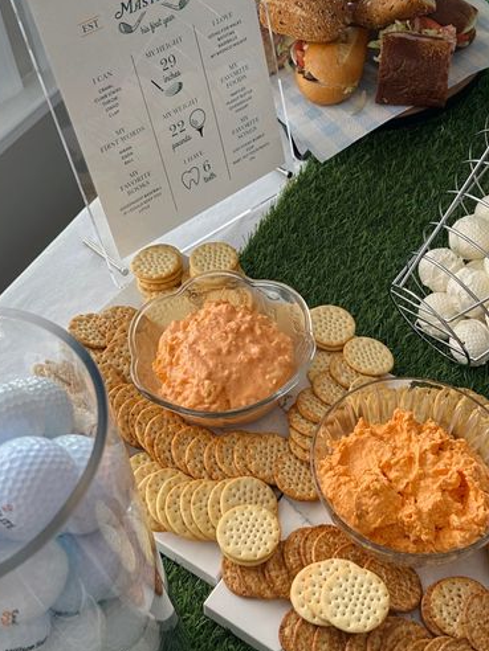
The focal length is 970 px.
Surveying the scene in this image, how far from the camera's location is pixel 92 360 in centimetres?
61

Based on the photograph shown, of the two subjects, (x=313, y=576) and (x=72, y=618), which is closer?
(x=72, y=618)

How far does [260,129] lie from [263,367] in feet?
1.18

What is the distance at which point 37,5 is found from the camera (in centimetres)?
97

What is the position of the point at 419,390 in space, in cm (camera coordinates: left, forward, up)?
(-17, 95, -6)

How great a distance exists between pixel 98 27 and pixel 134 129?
0.12m

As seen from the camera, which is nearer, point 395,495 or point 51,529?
point 51,529

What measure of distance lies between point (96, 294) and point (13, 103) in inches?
20.5

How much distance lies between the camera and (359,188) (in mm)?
1262

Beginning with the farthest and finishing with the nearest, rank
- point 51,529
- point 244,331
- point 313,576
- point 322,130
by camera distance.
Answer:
1. point 322,130
2. point 244,331
3. point 313,576
4. point 51,529

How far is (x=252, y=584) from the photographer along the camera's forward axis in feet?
2.84

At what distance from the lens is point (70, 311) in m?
1.18

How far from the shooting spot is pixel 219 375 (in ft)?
3.19

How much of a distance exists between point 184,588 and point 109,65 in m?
0.55

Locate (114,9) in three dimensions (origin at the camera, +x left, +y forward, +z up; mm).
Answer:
(136, 1016, 332)

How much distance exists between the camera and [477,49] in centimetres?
136

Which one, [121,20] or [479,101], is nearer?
[121,20]

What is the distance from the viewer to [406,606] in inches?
33.1

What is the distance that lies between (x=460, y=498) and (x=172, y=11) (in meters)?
0.60

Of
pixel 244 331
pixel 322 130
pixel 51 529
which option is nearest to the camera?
pixel 51 529

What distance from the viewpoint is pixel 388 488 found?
2.81ft

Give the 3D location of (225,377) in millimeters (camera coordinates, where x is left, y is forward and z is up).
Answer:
(18, 972, -52)

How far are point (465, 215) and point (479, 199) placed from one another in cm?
5
